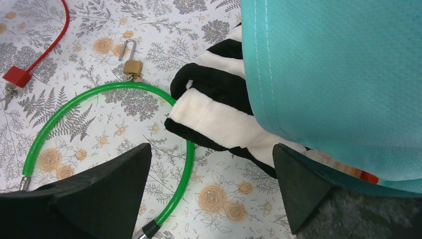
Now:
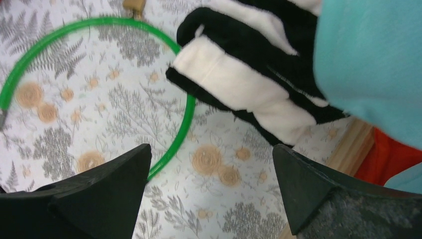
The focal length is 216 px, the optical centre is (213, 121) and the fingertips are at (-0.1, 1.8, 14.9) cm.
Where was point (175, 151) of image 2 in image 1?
[181, 194]
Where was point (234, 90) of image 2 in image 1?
[226, 131]
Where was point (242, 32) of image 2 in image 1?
[225, 80]
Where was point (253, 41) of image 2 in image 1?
[235, 86]
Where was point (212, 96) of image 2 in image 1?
[208, 138]
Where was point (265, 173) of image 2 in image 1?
[270, 203]
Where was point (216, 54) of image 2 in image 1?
[205, 101]
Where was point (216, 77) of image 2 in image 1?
[208, 121]
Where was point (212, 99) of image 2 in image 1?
[208, 141]
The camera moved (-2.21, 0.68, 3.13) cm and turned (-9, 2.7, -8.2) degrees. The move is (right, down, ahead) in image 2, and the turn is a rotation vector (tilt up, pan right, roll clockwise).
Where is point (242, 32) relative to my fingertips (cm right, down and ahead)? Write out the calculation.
Match in image 1: (225, 80)
Lens distortion: small
Without the rotation = (225, 80) rotated by (9, -2.7, 8.2) degrees = (224, 45)
Disparity in x = 224 - 242 = -18 px
Pixels from centre = 224 - 213 = 11 px
Depth = (focal length * move right - pixels from centre * move ahead) / disparity = (216 * (-2.21) - 11 * 3.13) / (-18) = (-477.36 - 34.43) / (-18) = -511.79 / (-18) = 28.4 cm
Right of the camera ≈ 3.8 cm
Down from the camera ≈ -11.9 cm
Offset = (right, down, depth) - fingertips = (3.8, -11.9, 28.4) - (-0.1, 1.8, 14.9) = (3.9, -13.7, 13.5) cm
If I closed now, would that point be between the fingertips? no
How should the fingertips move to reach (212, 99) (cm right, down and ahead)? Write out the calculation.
Match in image 1: (208, 141)
Lens distortion: small
Without the rotation = (208, 141) rotated by (9, -2.7, 8.2) degrees = (197, 105)
Disparity in x = 197 - 212 = -15 px
Pixels from centre = 197 - 213 = -16 px
Depth = (focal length * move right - pixels from centre * move ahead) / disparity = (216 * (-2.21) - (-16) * 3.13) / (-15) = (-477.36 - (-50.08)) / (-15) = -427.28 / (-15) = 28.5 cm
Right of the camera = (x - centre x) * depth / focal length = (212 - 213) * 28.5 / 216 = -0.1 cm
Down from the camera = (y - centre y) * depth / focal length = (99 - 121) * 28.5 / 216 = -2.9 cm
Offset = (right, down, depth) - fingertips = (-0.1, -2.9, 28.5) - (-0.1, 1.8, 14.9) = (0.0, -4.7, 13.6) cm
If I closed now, would that point be between the fingertips? no
